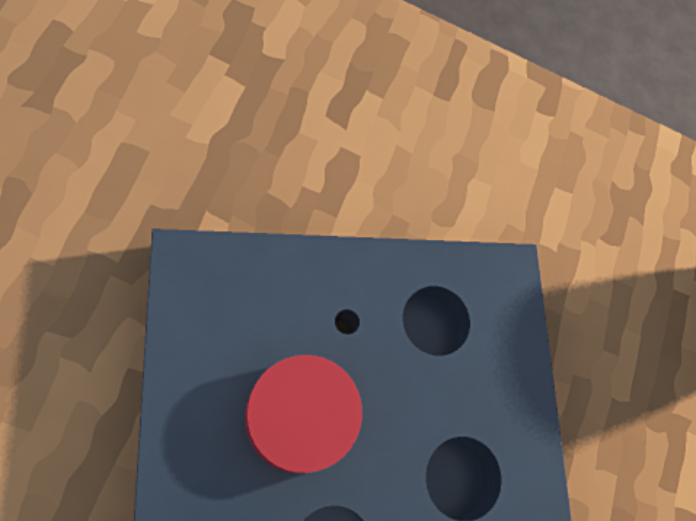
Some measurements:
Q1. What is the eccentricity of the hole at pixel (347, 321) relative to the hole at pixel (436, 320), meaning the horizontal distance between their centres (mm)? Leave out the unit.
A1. 41

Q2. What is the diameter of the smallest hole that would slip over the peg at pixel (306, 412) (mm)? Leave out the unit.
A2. 45

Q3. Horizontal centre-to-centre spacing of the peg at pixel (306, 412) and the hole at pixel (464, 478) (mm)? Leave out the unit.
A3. 74

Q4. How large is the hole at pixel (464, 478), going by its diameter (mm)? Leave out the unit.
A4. 34

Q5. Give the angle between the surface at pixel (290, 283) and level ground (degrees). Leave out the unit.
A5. 0

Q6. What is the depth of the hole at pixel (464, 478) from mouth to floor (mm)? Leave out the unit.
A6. 20

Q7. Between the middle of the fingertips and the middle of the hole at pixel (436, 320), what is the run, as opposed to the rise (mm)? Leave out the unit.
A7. 107

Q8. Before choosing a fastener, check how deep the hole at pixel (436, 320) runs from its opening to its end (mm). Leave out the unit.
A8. 18

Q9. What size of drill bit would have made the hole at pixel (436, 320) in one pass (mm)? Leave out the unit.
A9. 32

